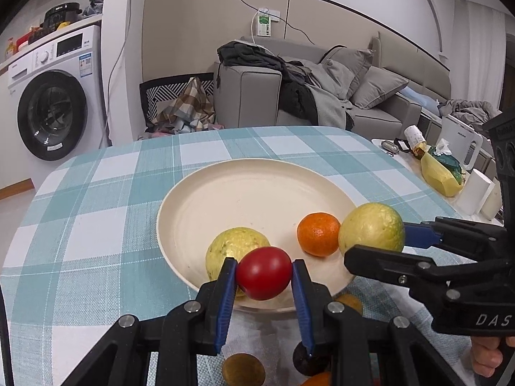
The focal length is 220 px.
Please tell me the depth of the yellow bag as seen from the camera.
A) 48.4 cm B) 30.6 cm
A)
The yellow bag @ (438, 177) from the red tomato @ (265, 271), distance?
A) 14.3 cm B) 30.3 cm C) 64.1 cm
C)
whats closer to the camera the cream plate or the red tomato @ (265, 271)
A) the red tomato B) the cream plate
A)
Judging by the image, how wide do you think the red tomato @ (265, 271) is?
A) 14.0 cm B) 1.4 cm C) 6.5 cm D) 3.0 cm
D)
